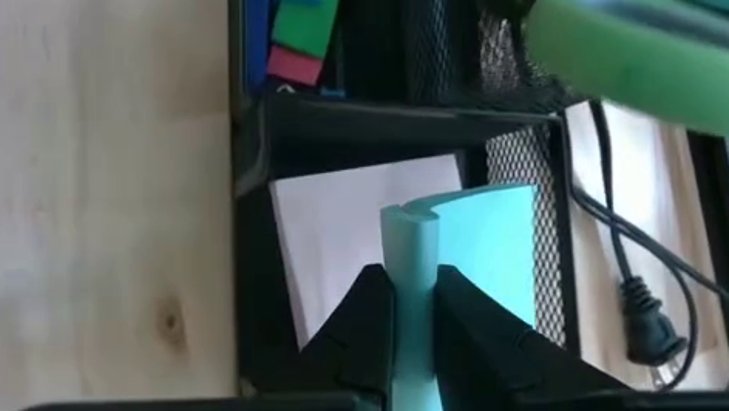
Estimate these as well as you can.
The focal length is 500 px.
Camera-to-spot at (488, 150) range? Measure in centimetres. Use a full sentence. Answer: The distance between the lens and the spot at (488, 150) is 19.3 cm.
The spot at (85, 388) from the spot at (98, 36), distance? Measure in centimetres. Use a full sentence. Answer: The spot at (98, 36) lies at a distance from the spot at (85, 388) of about 11.1 cm.
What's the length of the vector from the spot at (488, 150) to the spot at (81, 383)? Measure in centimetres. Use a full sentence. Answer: The vector from the spot at (488, 150) to the spot at (81, 383) has a length of 15.9 cm.
